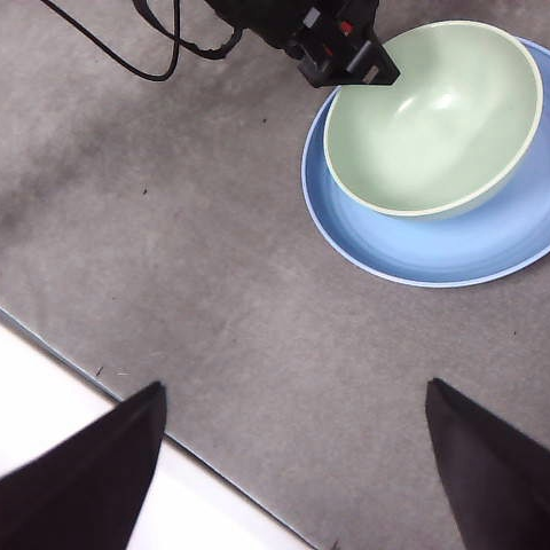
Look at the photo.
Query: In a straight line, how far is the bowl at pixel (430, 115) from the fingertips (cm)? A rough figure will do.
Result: 31 cm in a straight line.
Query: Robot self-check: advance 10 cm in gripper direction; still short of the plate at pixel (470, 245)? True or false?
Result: True.
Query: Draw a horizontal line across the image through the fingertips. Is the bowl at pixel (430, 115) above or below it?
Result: The bowl at pixel (430, 115) appears above the fingertips in the image.
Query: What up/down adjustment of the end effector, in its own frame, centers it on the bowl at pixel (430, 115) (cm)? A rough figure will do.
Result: The gripper should go 4 cm up.
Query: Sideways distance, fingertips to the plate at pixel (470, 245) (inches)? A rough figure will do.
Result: Maybe 5 in to the right.
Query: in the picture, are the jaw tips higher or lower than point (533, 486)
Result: In the picture, the jaw tips appear higher than point (533, 486).
